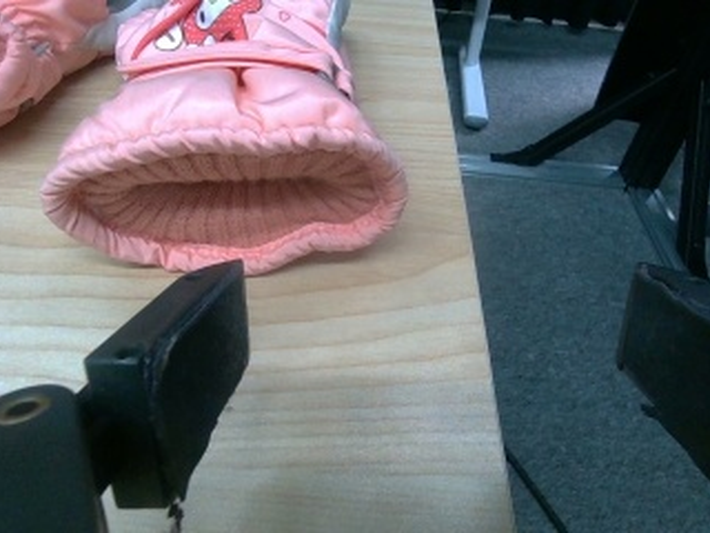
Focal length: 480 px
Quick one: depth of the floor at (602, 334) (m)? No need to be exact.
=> It's 0.86 m away.
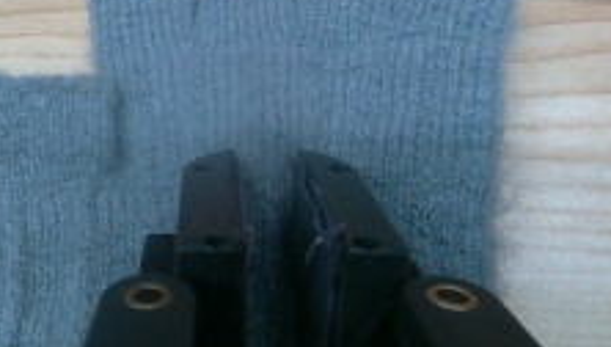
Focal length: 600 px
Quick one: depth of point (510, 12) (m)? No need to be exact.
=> It's 0.12 m away.
